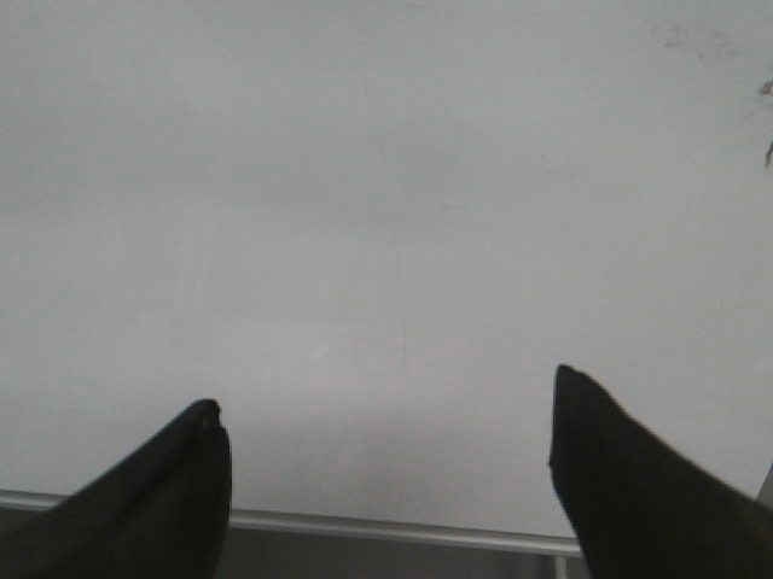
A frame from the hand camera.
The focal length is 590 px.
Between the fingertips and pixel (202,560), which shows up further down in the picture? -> pixel (202,560)
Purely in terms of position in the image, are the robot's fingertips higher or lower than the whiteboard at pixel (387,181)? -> lower
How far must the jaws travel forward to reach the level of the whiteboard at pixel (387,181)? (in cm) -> 20.0 cm
